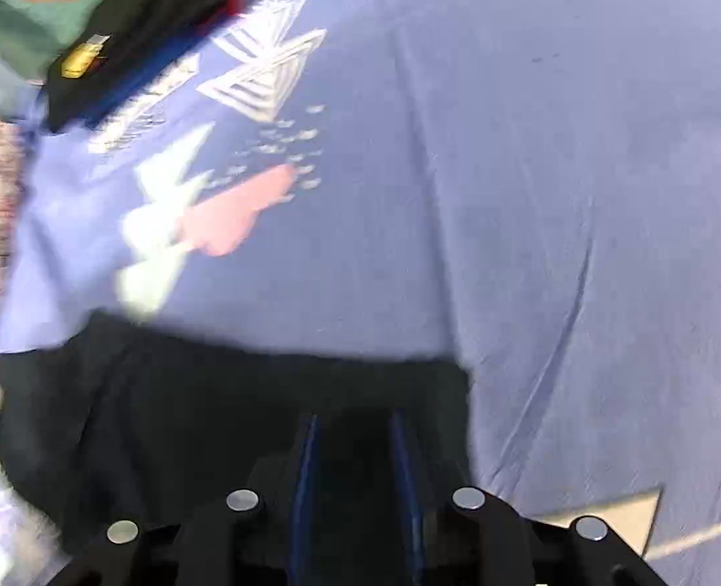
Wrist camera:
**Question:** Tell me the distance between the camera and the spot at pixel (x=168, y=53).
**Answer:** 29.0 cm.

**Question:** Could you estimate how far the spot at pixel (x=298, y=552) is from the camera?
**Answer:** 6.7 cm.

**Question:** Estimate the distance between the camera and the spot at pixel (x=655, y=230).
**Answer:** 13.4 cm.

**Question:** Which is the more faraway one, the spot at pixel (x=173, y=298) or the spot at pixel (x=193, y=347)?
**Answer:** The spot at pixel (x=173, y=298).

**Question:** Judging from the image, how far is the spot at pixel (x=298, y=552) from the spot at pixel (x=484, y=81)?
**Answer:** 21.4 cm.

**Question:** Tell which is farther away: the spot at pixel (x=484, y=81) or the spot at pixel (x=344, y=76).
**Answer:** The spot at pixel (x=344, y=76).

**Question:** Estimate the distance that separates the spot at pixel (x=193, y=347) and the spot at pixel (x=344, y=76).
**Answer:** 17.8 cm.

